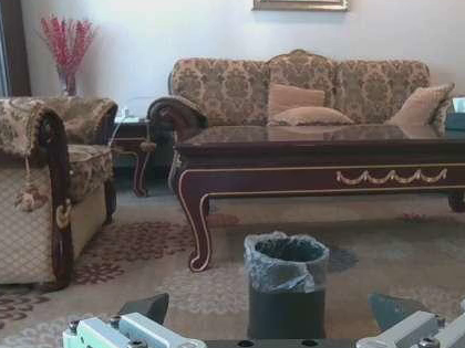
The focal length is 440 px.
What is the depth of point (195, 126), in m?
2.844
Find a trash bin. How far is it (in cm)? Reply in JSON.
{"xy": [286, 265], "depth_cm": 111.9}
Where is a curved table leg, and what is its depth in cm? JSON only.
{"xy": [456, 199], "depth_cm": 249.6}
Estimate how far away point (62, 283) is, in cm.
156.7
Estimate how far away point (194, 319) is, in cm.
137.1
